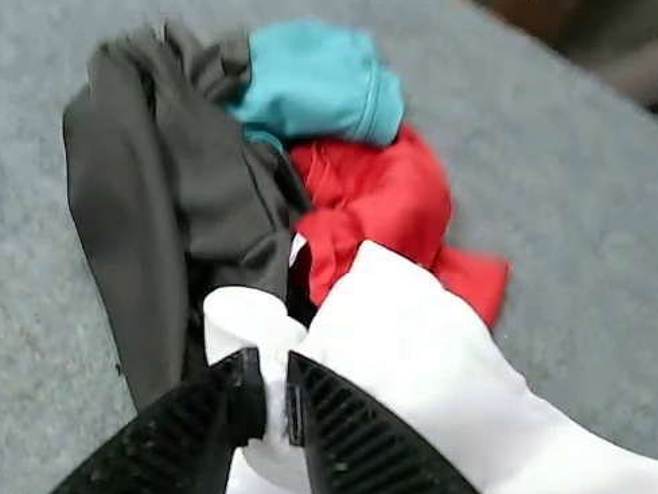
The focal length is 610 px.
closer to viewer the dark grey shirt seen at (143, 220) vs the point at (456, 417) = point at (456, 417)
the point at (361, 85) range from camera (centimetres) = 41
d(the point at (456, 417), the dark grey shirt seen at (143, 220)) (centimetres) = 24
the point at (501, 199) depth value (centimetres) = 43
the point at (121, 392) to the point at (444, 147) straight line (centimetres) = 28
further back: the point at (147, 209) or the point at (444, 147) = point at (444, 147)
distance camera to the point at (121, 392) (centimetres) = 35
